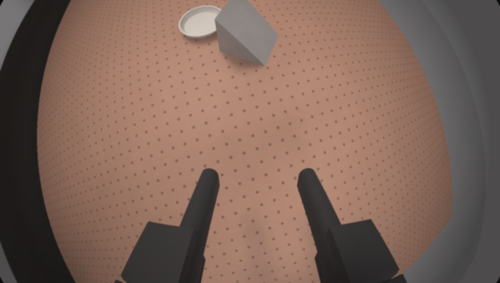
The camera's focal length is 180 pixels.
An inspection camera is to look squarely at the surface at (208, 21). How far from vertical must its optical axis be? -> 0°
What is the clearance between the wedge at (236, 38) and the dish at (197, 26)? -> 13 mm
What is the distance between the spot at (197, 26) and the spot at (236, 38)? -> 91 mm
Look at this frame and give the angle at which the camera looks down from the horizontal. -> 82°
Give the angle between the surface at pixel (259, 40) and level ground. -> 44°
